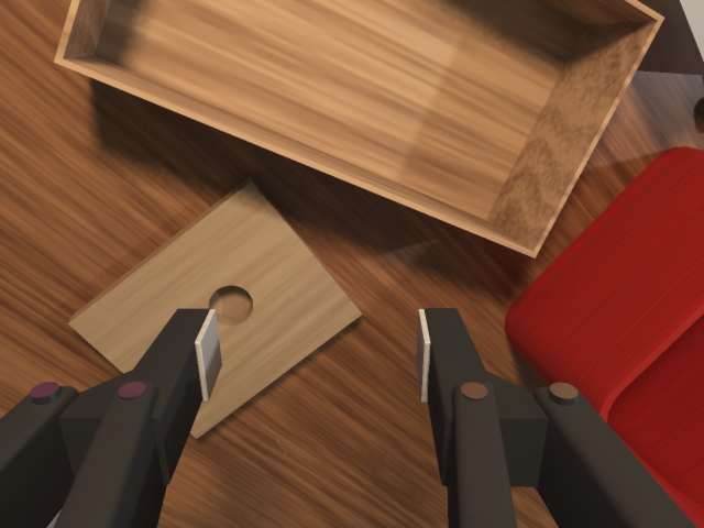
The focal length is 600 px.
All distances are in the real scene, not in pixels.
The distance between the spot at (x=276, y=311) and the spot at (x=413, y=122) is 0.105 m.
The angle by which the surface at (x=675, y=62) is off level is 90 deg.
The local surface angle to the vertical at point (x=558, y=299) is 0 deg.
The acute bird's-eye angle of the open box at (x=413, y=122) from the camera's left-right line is 24 deg.
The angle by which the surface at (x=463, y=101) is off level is 0 deg.
